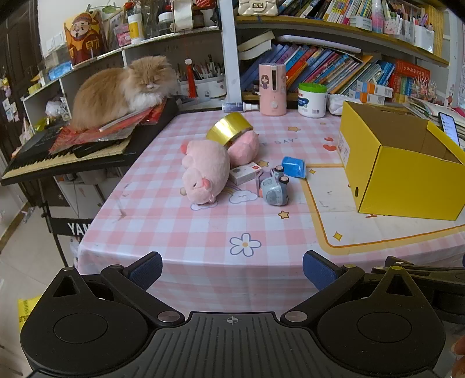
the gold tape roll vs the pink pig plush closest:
The pink pig plush
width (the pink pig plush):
7 centimeters
